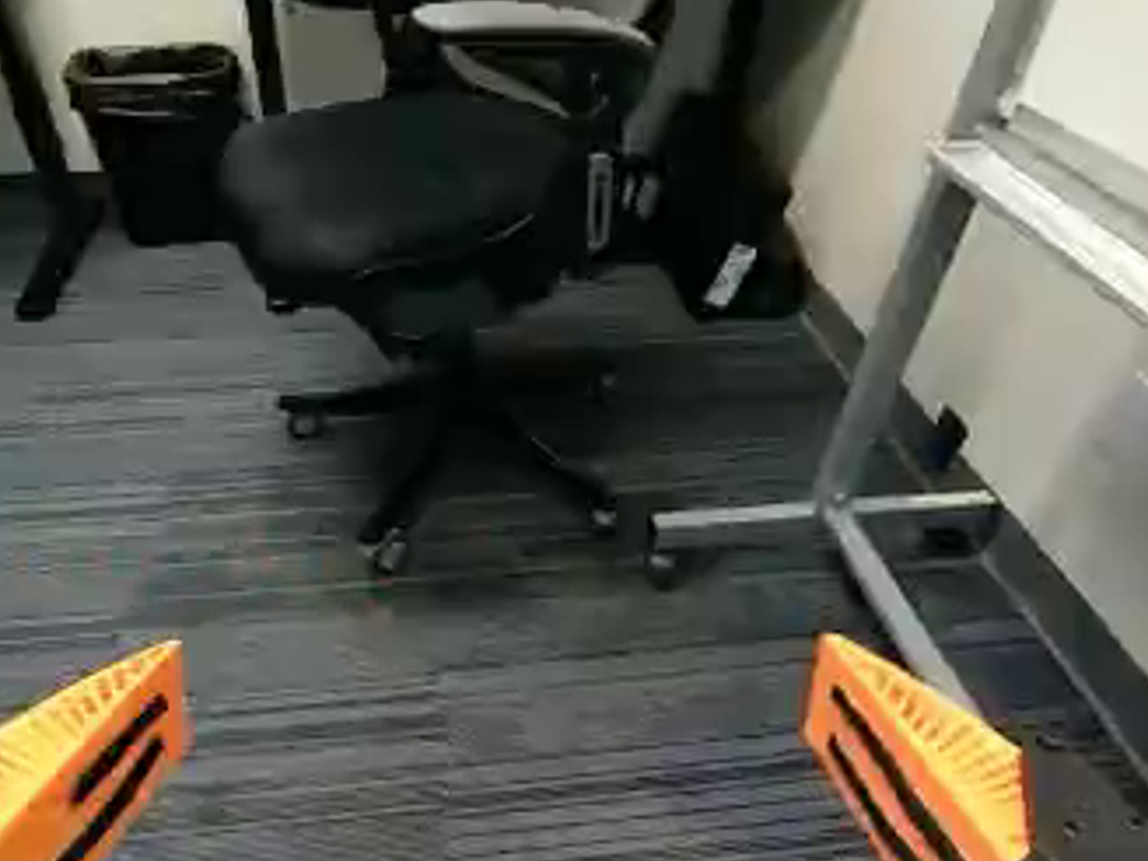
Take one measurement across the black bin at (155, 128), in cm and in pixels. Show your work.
Real span ~ 45.1 cm
Endpoints: (155, 47), (155, 243)
Span in pixels = 243 - 47 = 196 px
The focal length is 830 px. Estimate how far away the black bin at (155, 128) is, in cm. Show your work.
Depth = focal length * real span / span in pixels = 830 * 45.1 / 196 = 191.0 cm
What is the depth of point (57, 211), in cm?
200.9
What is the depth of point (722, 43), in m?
2.041
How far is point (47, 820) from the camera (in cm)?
13.3
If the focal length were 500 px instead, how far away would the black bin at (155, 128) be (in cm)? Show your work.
Depth = focal length * real span / span in pixels = 500 * 45.1 / 196 = 115.1 cm
